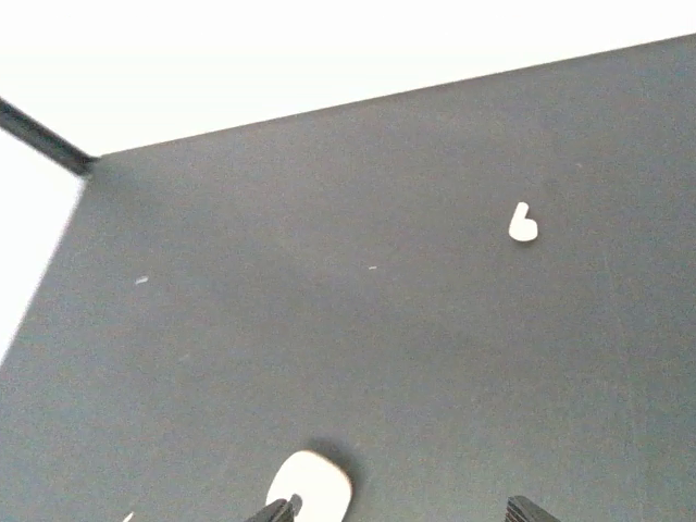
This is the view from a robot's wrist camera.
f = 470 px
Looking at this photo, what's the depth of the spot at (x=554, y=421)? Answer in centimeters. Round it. 27 centimeters.
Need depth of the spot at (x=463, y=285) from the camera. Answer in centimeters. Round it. 34 centimeters.
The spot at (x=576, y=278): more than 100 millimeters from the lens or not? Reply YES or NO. YES.
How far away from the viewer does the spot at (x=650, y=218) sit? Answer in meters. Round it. 0.29 meters.
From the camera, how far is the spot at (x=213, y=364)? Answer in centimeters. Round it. 42 centimeters.
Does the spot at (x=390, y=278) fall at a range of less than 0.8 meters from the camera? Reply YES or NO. YES.
